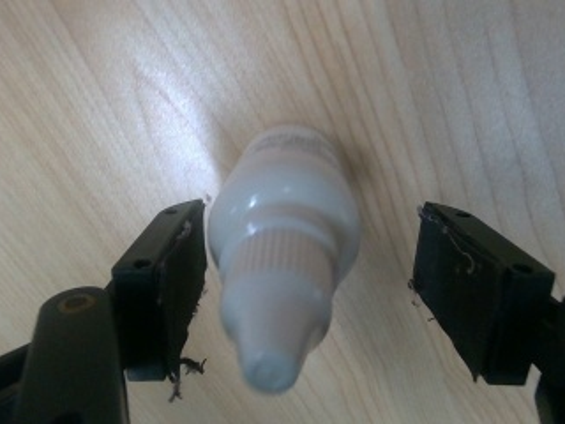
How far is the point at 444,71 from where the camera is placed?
0.11 meters

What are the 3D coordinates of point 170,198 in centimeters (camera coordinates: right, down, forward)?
(-3.7, -0.4, 12.7)

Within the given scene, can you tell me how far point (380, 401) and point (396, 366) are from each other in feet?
0.07

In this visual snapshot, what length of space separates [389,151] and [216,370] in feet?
0.36

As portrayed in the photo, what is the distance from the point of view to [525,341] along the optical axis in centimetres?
6.8

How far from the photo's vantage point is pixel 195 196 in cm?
12.7

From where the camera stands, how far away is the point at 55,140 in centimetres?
12.1

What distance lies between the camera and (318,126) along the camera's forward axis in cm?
11.6

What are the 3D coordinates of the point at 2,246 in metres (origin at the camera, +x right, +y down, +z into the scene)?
(-0.102, 0.013, 0.137)

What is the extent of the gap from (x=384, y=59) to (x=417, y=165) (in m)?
0.03

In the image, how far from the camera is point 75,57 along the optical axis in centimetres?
11.1

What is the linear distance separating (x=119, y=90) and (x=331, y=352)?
0.12 meters

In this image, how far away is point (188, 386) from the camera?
159 millimetres

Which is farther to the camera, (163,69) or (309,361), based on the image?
(309,361)

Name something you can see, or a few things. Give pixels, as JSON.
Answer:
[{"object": "small white bottle", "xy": [283, 257]}]

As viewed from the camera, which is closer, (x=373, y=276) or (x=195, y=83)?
(x=195, y=83)

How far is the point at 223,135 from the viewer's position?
0.12 meters
